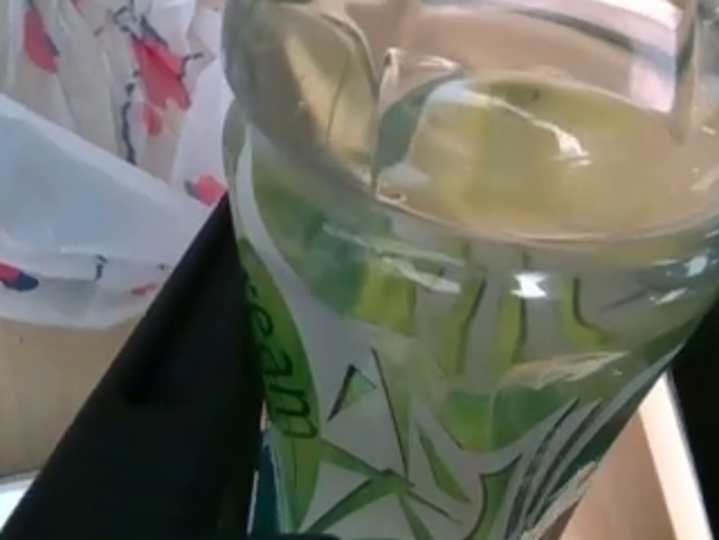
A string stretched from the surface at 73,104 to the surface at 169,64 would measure 75 millimetres.
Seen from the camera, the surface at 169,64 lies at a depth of 359 millimetres.
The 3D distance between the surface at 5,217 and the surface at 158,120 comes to 141 millimetres.
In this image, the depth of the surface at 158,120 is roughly 342 millimetres.
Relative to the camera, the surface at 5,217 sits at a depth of 212 millimetres.
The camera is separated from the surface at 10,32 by 272 millimetres.
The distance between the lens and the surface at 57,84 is 291 millimetres.
